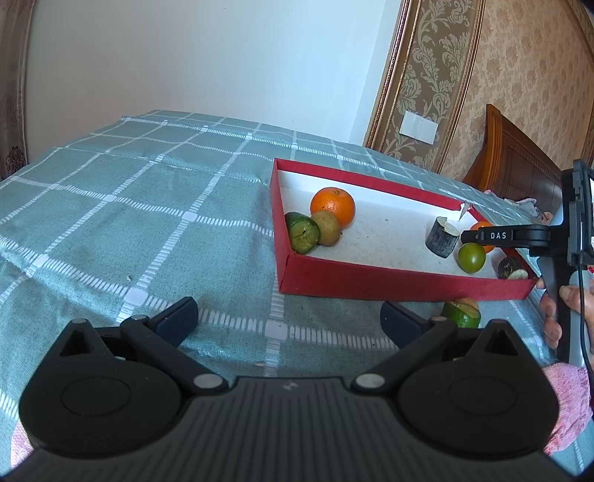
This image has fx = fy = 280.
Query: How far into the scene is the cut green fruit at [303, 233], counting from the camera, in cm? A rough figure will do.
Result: Approximately 21 cm.
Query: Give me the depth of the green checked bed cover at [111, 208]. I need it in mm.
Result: That's 218 mm.
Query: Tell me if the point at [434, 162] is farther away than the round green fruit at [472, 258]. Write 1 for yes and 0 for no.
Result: 1
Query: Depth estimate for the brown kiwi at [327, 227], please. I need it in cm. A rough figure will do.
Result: Around 23 cm.
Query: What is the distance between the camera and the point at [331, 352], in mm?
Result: I'd estimate 151 mm.
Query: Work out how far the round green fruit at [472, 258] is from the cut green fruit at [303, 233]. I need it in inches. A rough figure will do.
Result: That's roughly 8 in.
